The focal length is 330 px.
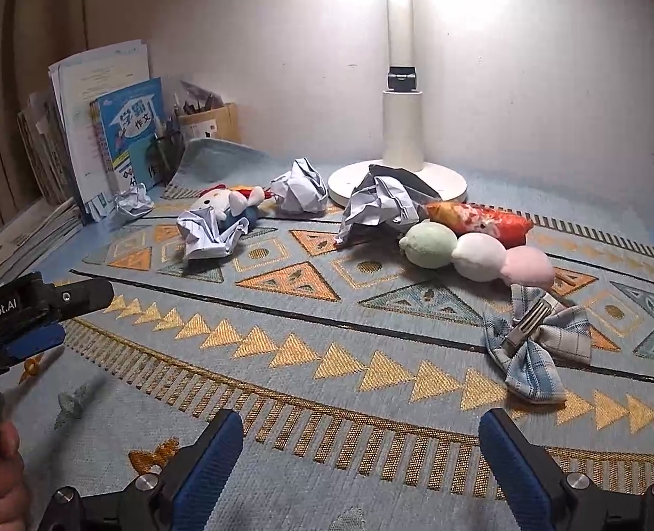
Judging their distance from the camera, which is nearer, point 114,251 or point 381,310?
point 381,310

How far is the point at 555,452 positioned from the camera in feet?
0.353

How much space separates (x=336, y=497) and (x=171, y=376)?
0.405 ft

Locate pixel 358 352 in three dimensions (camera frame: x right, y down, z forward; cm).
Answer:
(1.8, 4.8, 17.9)

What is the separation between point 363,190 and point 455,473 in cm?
20.0

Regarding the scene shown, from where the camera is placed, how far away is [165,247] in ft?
1.069

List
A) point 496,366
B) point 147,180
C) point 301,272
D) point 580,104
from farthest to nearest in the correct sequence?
1. point 147,180
2. point 580,104
3. point 301,272
4. point 496,366

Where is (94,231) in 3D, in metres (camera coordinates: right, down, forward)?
(-0.377, -0.074, 0.436)

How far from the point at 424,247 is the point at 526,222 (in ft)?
0.271

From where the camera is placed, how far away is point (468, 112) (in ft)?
1.195

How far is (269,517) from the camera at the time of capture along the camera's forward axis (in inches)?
4.17

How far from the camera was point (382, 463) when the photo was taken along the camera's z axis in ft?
0.401

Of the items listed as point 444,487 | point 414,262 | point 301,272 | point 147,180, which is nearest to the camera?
point 444,487

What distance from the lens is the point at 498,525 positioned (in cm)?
8.8

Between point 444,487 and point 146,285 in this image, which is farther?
point 146,285

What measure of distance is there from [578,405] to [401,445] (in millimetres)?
101

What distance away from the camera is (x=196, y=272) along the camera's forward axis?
273 mm

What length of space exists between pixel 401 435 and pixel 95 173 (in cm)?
59.5

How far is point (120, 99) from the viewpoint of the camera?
1.408 ft

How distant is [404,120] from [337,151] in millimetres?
144

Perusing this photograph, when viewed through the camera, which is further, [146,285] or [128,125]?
[128,125]

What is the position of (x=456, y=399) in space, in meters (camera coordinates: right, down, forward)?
(0.064, 0.065, 0.144)

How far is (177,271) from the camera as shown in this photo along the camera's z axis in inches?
11.02
